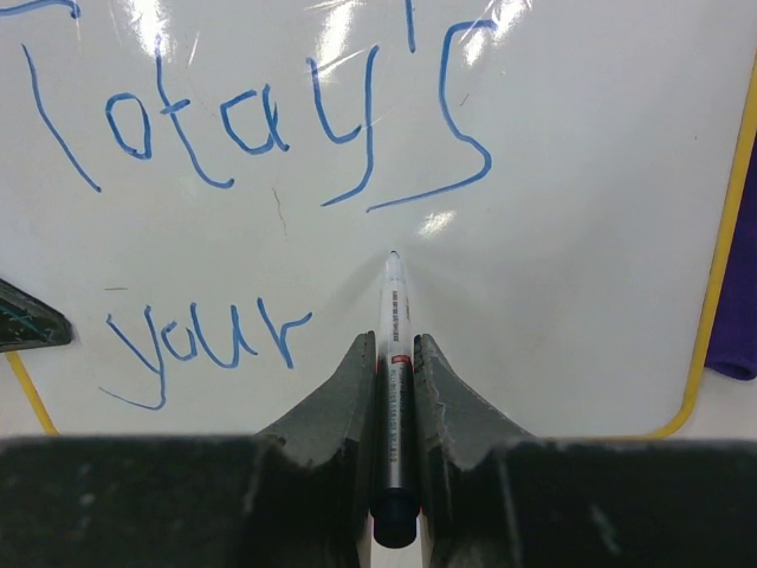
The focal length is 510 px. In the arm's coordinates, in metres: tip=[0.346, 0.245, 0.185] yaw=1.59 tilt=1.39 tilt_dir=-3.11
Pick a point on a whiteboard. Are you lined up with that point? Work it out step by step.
Whiteboard: at (189, 154)
Going straight down, the gripper lands at: (396, 343)
Offset right in the image: about -0.091 m
Offset up in the image: about 0.098 m
Image right, in the arm's axes = (cos(yaw), sin(yaw)) = (cos(1.59), sin(1.59)) = (-0.019, 1.000)
Image up, in the arm's axes = (-sin(yaw), cos(yaw)) = (-1.000, -0.019)
Move = offset right * image right + offset up * image up = -0.091 * (-0.019, 1.000) + 0.098 * (-1.000, -0.019) = (-0.096, -0.093) m
Target = tip + move = (0.346, 0.245) + (-0.096, -0.093) = (0.250, 0.152) m
Length of the move = sqrt((-0.096)^2 + (-0.093)^2) = 0.134 m
Lined up (within 0.02 m)? 0.134 >= 0.02, so no
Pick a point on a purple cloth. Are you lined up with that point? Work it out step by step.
Purple cloth: at (733, 360)
Going straight down, the gripper lands at: (396, 343)
Offset right in the image: about 0.188 m
Offset up in the image: about 0.047 m (as if seen from straight overhead; perspective puts the point's pixel below the landing spot)
Image right, in the arm's axes = (cos(yaw), sin(yaw)) = (cos(1.59), sin(1.59)) = (-0.019, 1.000)
Image up, in the arm's axes = (-sin(yaw), cos(yaw)) = (-1.000, -0.019)
Move = offset right * image right + offset up * image up = 0.188 * (-0.019, 1.000) + 0.047 * (-1.000, -0.019) = (-0.051, 0.187) m
Target = tip + move = (0.346, 0.245) + (-0.051, 0.187) = (0.295, 0.432) m
Length of the move = sqrt((-0.051)^2 + 0.187^2) = 0.194 m
Lined up (within 0.02 m)? 0.194 >= 0.02, so no
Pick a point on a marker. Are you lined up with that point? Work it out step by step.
Marker: at (395, 479)
Going straight down, the gripper lands at: (396, 343)
Offset right in the image: about 0.003 m
Offset up in the image: about -0.043 m
Image right, in the arm's axes = (cos(yaw), sin(yaw)) = (cos(1.59), sin(1.59)) = (-0.019, 1.000)
Image up, in the arm's axes = (-sin(yaw), cos(yaw)) = (-1.000, -0.019)
Move = offset right * image right + offset up * image up = 0.003 * (-0.019, 1.000) + (-0.043) * (-1.000, -0.019) = (0.043, 0.004) m
Target = tip + move = (0.346, 0.245) + (0.043, 0.004) = (0.389, 0.249) m
Length of the move = sqrt(0.043^2 + 0.004^2) = 0.043 m
Lined up (within 0.02 m)? 0.043 >= 0.02, so no
